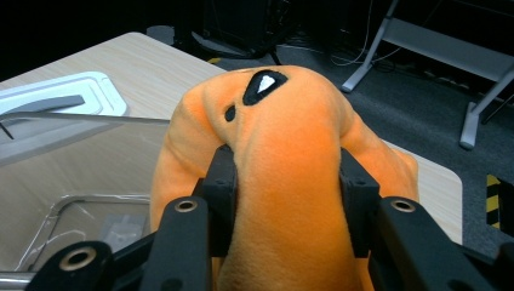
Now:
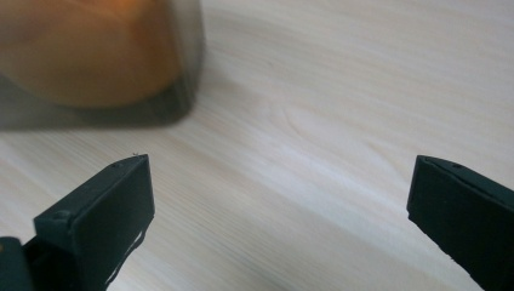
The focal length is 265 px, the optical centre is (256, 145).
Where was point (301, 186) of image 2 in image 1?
out of view
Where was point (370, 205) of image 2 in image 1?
out of view
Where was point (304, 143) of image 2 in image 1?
out of view
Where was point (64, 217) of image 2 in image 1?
on the gripper
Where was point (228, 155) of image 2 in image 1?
out of view
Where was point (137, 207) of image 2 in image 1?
on the gripper
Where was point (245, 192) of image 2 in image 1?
out of view
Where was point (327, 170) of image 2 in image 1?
out of view
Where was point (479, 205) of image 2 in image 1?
on the gripper
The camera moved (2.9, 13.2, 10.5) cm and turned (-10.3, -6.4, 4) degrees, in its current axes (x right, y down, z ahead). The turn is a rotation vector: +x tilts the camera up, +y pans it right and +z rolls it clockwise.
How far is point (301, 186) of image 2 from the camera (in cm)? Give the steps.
Same point in image 1: out of view, so can't triangulate
Depth by eye ≈ 18.8 cm
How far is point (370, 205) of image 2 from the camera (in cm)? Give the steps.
Same point in image 1: out of view, so can't triangulate
Depth by eye ≈ 18.0 cm
